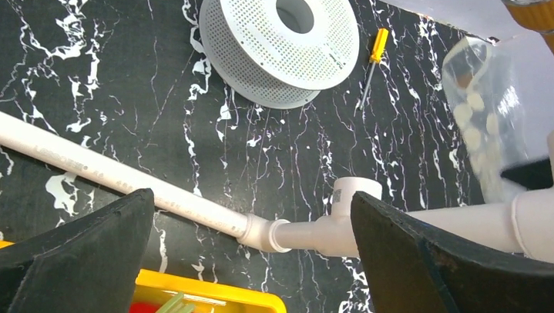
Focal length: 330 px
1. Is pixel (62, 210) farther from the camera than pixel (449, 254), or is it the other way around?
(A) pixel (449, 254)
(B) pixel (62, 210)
B
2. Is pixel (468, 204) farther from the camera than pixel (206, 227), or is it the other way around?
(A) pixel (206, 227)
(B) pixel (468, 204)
B
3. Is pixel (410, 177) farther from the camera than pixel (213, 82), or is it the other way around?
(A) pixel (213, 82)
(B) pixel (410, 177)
B
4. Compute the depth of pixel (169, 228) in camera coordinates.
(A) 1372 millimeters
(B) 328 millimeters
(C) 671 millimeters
B
